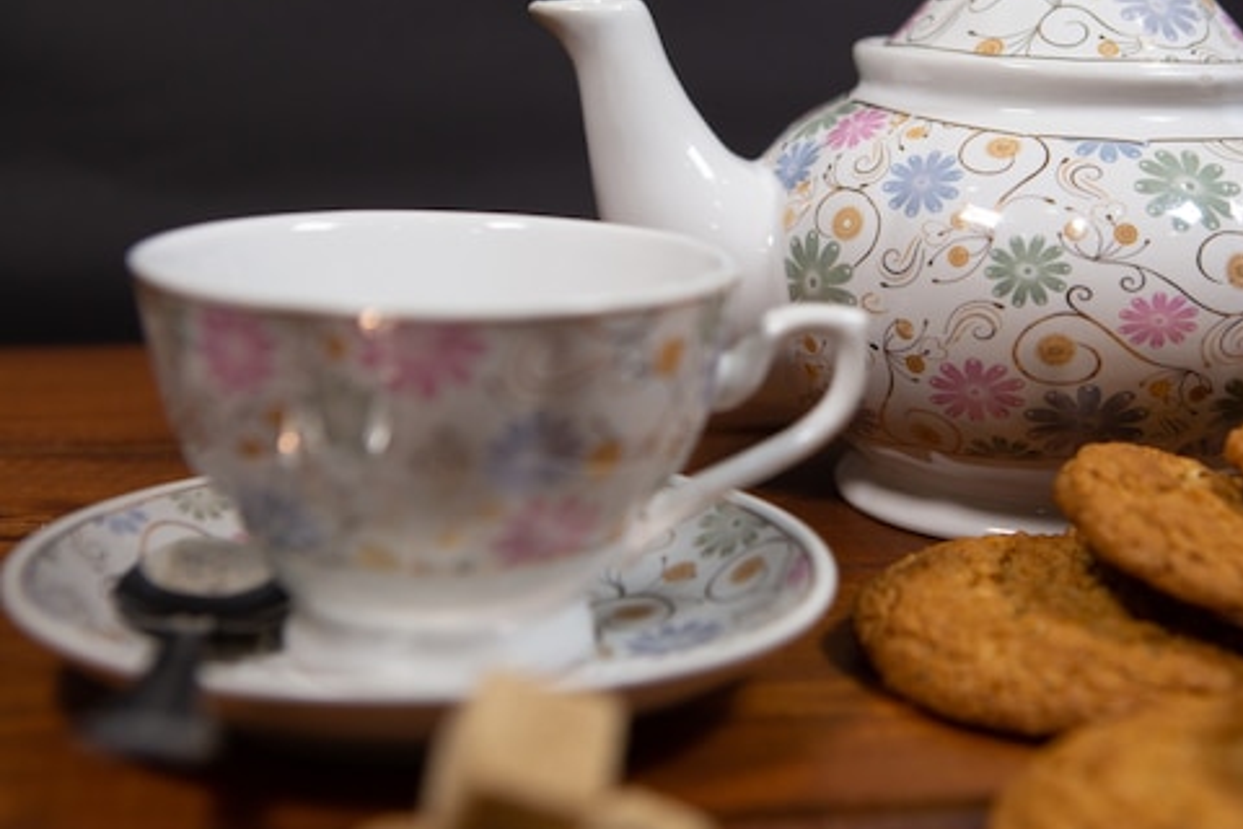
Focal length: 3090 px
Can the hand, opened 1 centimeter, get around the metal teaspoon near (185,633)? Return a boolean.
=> false
